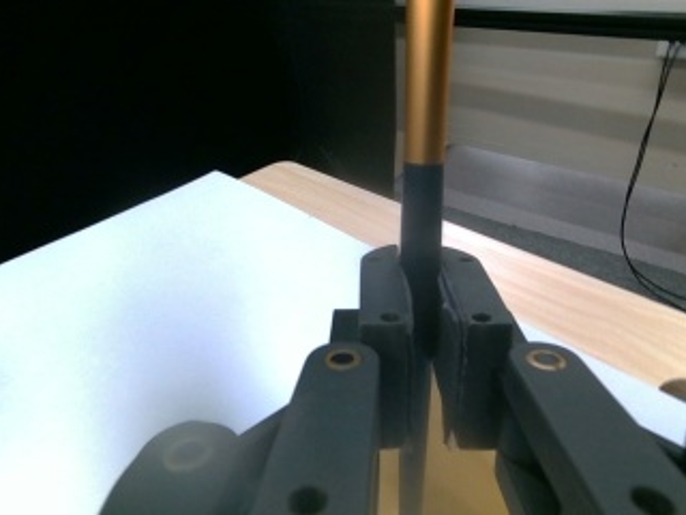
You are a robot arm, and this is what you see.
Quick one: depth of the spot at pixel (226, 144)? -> About 97.6 centimeters
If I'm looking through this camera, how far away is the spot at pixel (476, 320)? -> About 7.7 centimeters
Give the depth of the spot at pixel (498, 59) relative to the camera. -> About 132.9 centimeters
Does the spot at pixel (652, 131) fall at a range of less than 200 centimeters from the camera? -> Yep
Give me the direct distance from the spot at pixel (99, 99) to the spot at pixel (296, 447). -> About 87.2 centimeters
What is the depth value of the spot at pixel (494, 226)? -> About 159.8 centimeters
